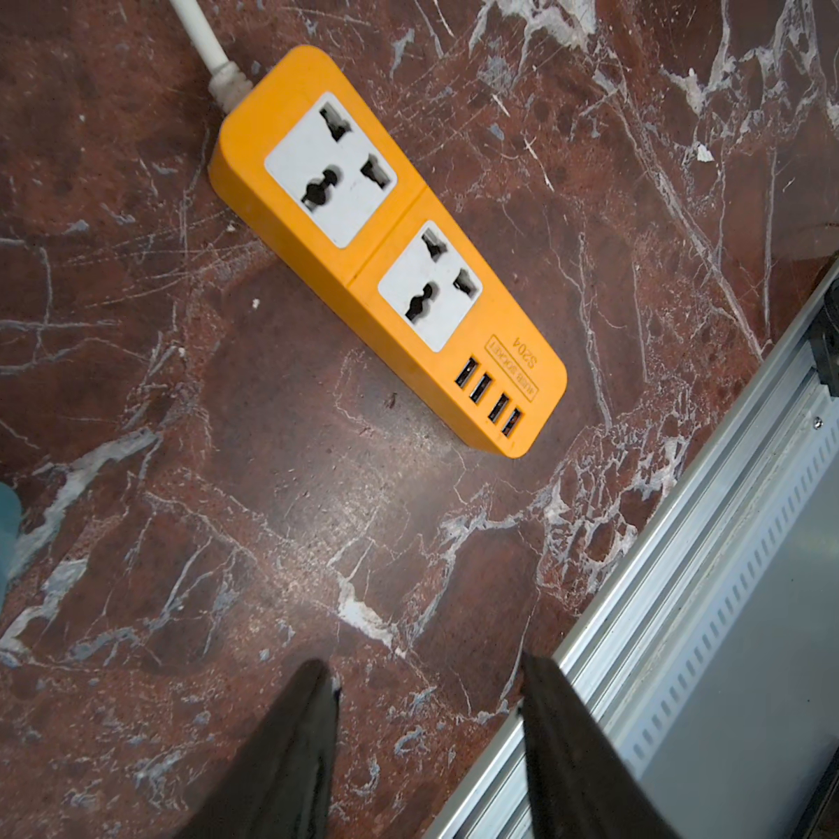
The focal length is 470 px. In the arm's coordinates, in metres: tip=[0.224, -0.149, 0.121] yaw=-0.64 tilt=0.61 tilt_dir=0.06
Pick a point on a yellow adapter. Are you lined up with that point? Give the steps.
Yellow adapter: at (312, 170)
Going straight down, the gripper lands at: (298, 525)
Error right in the picture ≈ 0.000 m
Error up in the picture ≈ 0.119 m
Picture right, in the arm's axes = (cos(yaw), sin(yaw)) = (cos(-0.64), sin(-0.64)) = (0.802, -0.597)
Picture up, in the arm's axes = (-sin(yaw), cos(yaw)) = (0.597, 0.802)
Move = error right · picture right + error up · picture up = 0.000 · (0.802, -0.597) + 0.119 · (0.597, 0.802) = (0.071, 0.095) m
Target = tip + move = (0.224, -0.149) + (0.071, 0.095) = (0.295, -0.054) m
Length of the move = √(0.071² + 0.095²) = 0.119 m
Lined up (within 0.02 m)? 0.119 ≥ 0.02, so no
